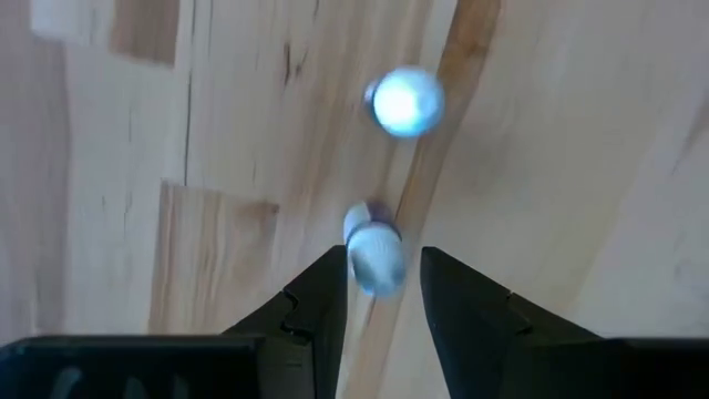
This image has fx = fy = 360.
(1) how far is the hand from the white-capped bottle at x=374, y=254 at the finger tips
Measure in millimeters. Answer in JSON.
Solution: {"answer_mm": 6}
